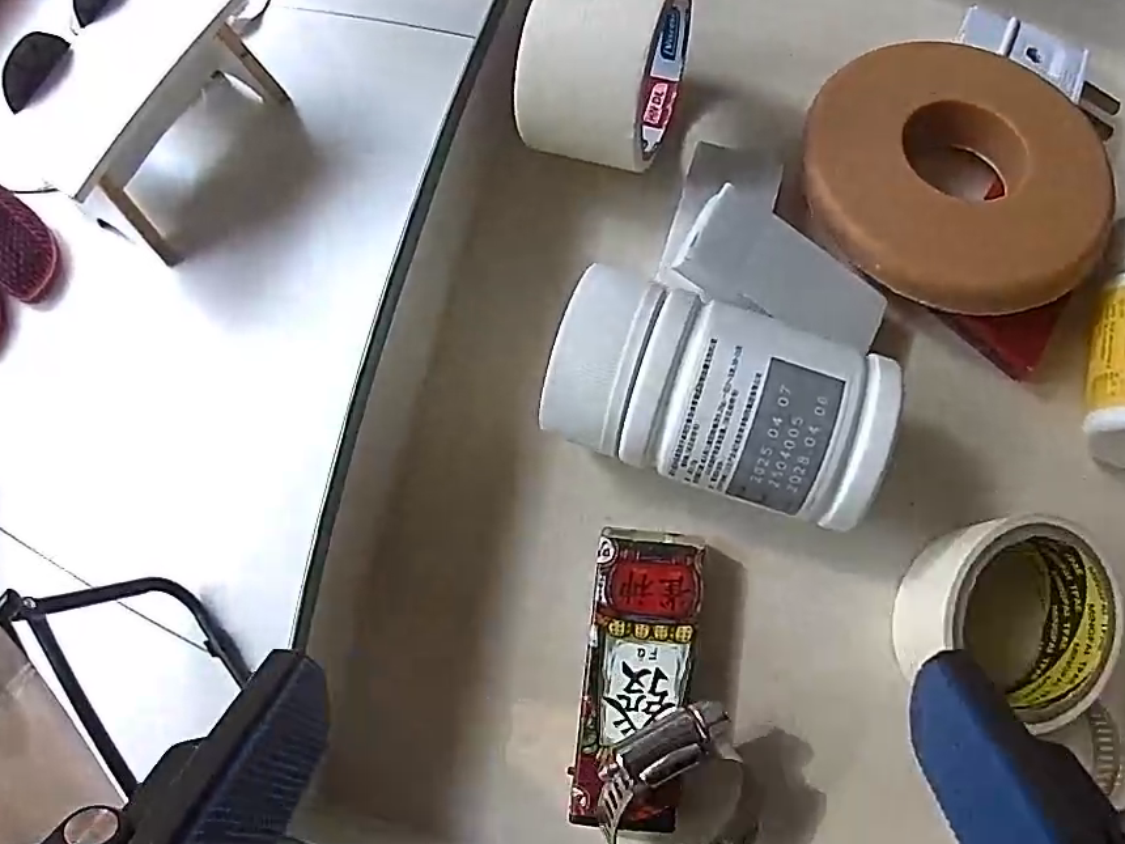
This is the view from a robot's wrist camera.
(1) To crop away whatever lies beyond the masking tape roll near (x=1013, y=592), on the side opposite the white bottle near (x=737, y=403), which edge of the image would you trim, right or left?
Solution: right
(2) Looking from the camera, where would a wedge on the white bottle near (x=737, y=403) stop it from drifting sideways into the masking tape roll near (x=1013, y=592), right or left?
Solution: right
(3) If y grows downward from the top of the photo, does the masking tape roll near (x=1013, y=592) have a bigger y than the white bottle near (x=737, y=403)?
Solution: yes
